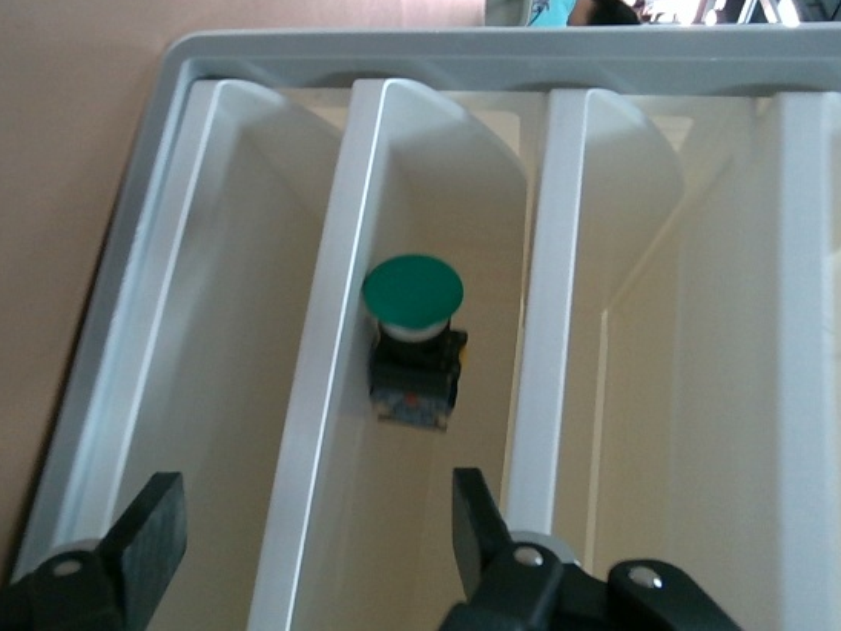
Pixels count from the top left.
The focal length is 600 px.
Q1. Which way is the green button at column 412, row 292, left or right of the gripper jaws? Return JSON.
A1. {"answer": "right"}

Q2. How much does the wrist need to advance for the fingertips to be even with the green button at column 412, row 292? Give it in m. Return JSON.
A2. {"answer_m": 0.059}

